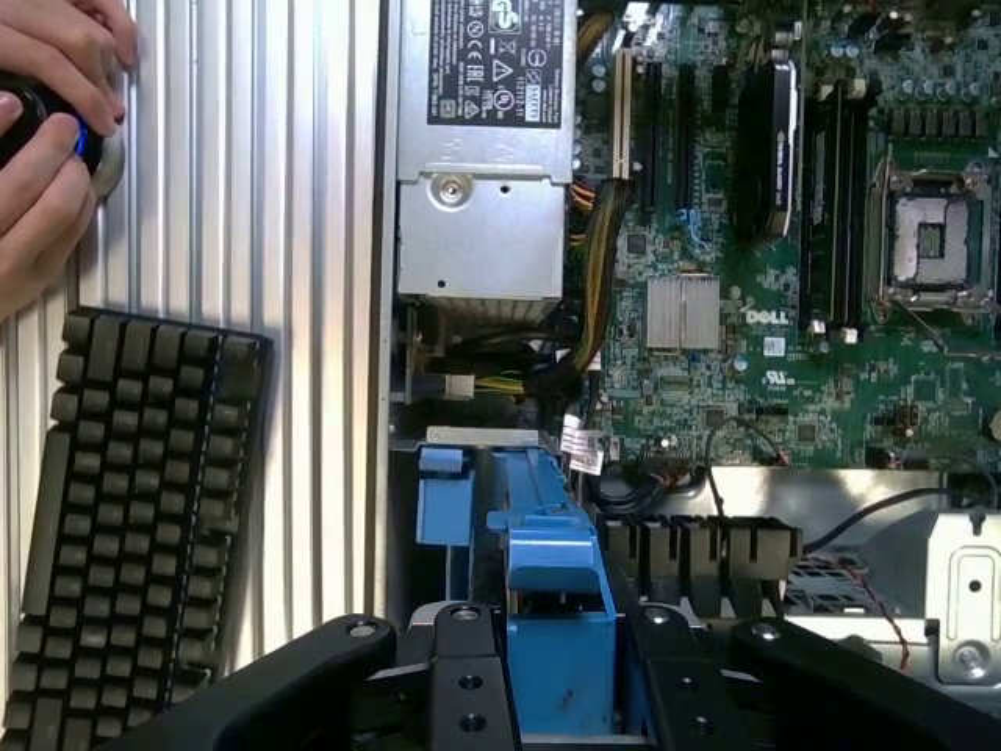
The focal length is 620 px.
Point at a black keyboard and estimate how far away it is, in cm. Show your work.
Pixel: (154, 438)
Edge pixels: (35, 527), (229, 558)
Apparent size = sqrt((229 - 35)**2 + (558 - 527)**2) = 196 px
Actual size ~ 11.9 cm
Depth = focal length * actual size / apparent size = 620 * 11.9 / 196 = 37.6 cm
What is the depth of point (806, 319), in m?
0.38
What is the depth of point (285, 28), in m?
0.40
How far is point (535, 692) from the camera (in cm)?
11.5
